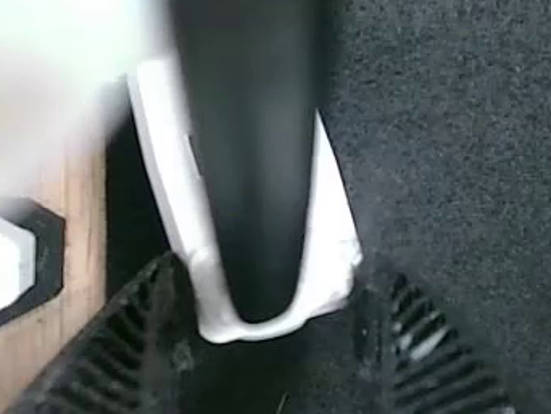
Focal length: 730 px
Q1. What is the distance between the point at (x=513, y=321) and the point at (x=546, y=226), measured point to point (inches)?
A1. About 0.8 in.

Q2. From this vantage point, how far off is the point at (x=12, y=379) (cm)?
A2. The depth is 13.6 cm.

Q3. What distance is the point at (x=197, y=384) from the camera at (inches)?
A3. Maybe 5.5 in.

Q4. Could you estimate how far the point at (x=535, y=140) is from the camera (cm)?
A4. Depth: 14.1 cm.

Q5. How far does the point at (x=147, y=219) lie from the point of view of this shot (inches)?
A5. About 5.3 in from the camera.

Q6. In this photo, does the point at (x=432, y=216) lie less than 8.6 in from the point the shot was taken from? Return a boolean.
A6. true

